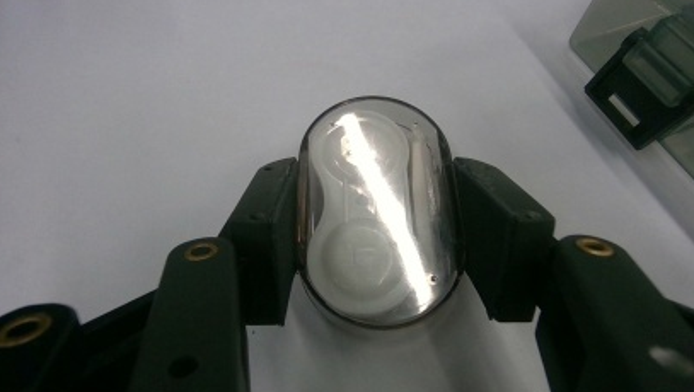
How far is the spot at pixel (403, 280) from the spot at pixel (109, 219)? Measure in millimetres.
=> It's about 93 millimetres.
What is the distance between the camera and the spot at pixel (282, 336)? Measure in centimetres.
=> 9.9 centimetres from the camera.
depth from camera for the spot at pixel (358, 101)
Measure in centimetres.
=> Roughly 9.7 centimetres from the viewpoint.
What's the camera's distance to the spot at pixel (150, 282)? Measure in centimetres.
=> About 10.7 centimetres from the camera.
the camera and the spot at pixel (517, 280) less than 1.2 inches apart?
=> Nope.
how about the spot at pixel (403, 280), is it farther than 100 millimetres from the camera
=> Nope.
